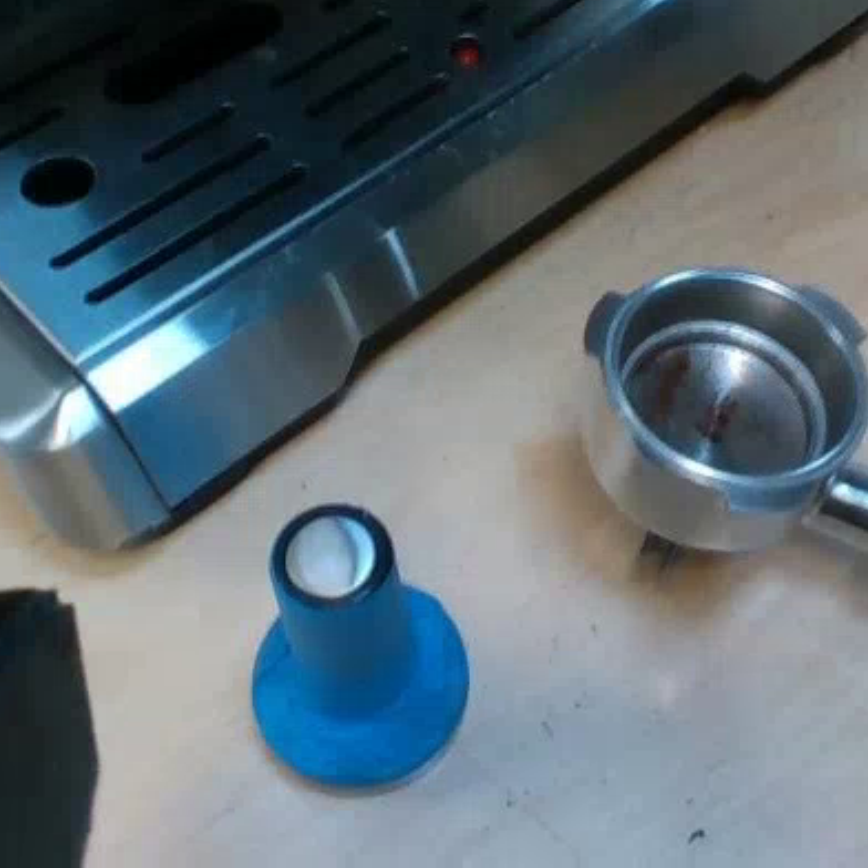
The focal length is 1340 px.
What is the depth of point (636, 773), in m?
0.309
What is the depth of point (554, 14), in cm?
38.2
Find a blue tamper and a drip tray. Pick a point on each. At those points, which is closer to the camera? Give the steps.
Blue tamper: at (362, 658), depth ~ 27.7 cm
Drip tray: at (209, 191), depth ~ 34.4 cm
Compare the depths: 27.7 < 34.4
Answer: blue tamper
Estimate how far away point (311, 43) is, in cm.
37.8
